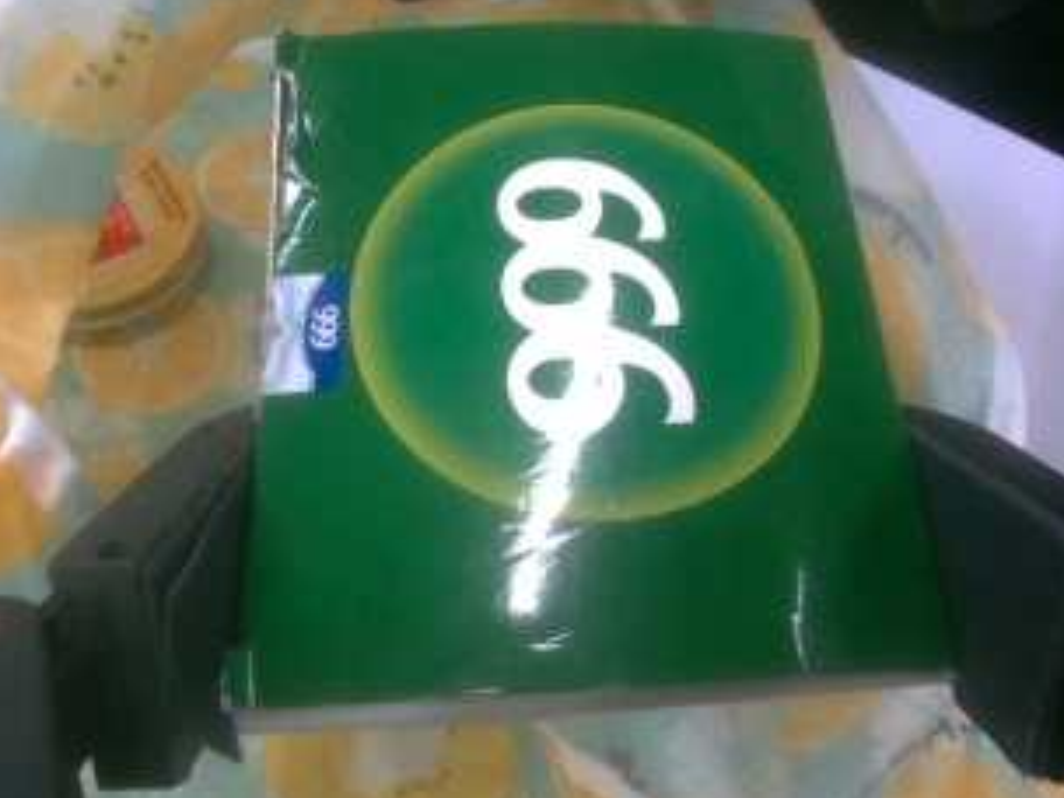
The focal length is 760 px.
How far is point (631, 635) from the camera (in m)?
0.07
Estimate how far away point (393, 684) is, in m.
0.07
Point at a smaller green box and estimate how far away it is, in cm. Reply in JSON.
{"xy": [589, 512], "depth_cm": 7.3}
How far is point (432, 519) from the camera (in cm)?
7.1
